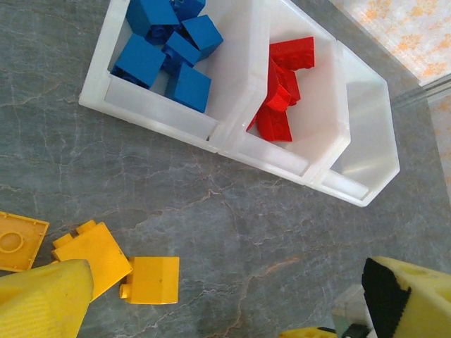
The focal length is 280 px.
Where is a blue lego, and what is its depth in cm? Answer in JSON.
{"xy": [206, 36], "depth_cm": 27.6}
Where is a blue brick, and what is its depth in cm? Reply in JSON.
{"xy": [139, 59], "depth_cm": 22.5}
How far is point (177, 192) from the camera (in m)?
0.25
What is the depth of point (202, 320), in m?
0.23
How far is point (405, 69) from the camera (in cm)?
71.9
